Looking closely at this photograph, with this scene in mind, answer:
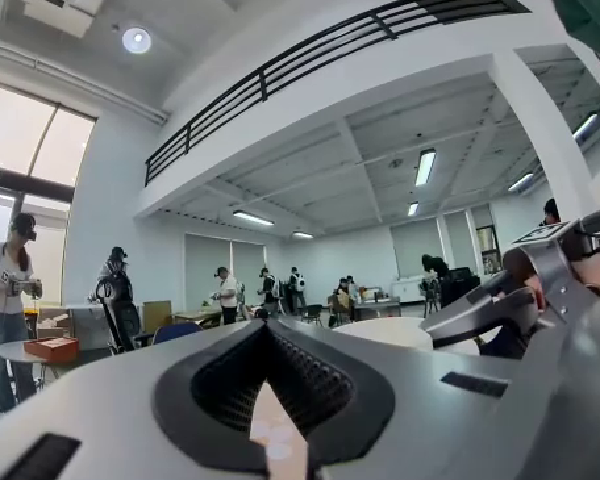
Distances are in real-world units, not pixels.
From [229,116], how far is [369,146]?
1886 millimetres

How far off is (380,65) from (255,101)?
4.618 ft

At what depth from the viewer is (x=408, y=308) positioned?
17.249 feet

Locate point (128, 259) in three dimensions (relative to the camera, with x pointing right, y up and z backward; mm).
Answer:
(-2989, -409, -2718)

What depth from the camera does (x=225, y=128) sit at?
193.3cm

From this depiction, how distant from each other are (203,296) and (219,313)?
81.3cm

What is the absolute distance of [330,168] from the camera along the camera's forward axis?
9.497 feet

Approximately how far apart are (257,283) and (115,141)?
531.3 cm

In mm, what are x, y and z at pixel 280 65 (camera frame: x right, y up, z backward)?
(-150, 2159, -1942)

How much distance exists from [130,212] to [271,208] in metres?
2.790

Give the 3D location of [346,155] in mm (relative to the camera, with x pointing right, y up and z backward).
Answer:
(660, 1130, -2585)

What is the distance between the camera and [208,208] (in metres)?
3.774

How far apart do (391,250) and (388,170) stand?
3.351 meters

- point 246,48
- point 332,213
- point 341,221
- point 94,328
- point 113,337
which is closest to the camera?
point 113,337

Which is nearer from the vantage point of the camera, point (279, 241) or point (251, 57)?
point (251, 57)

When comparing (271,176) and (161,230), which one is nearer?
(271,176)

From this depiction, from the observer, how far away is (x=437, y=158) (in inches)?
112.51

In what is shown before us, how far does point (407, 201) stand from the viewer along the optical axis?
4894mm

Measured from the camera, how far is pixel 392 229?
6.122 m

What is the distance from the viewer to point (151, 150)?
326.8 cm

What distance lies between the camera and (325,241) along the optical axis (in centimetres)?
642.6

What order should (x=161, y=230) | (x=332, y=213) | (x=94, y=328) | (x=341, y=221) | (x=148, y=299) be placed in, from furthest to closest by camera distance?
(x=341, y=221)
(x=332, y=213)
(x=161, y=230)
(x=148, y=299)
(x=94, y=328)

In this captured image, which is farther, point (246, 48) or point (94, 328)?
point (246, 48)
